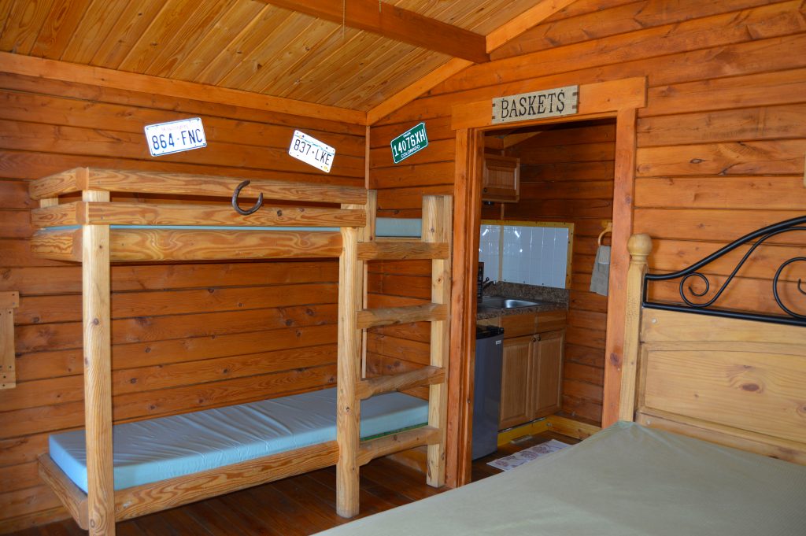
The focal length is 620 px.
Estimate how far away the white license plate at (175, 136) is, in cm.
352.3
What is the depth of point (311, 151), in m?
4.109
